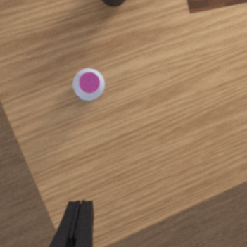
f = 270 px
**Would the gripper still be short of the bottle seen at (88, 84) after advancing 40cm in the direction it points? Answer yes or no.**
no

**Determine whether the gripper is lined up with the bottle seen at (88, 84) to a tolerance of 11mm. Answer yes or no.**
no

